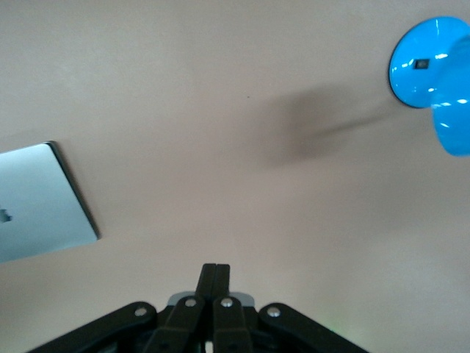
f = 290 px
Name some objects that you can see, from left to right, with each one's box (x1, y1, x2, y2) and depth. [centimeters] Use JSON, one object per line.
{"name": "silver laptop", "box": [0, 142, 98, 263], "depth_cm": 53.8}
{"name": "blue desk lamp", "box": [389, 17, 470, 157], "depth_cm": 46.1}

